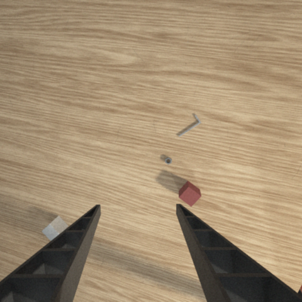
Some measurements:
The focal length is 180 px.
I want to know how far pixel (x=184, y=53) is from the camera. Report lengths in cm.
Maybe 33.7 centimeters.
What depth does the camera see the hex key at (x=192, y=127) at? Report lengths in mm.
364 millimeters, roughly.
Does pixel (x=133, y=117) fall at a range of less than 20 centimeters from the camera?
Nope
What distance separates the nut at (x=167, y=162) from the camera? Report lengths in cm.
It's 38.7 centimeters away.
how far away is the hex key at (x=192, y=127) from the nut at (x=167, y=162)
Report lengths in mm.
Estimated: 86 millimeters.
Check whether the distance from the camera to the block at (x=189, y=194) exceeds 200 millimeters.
Yep
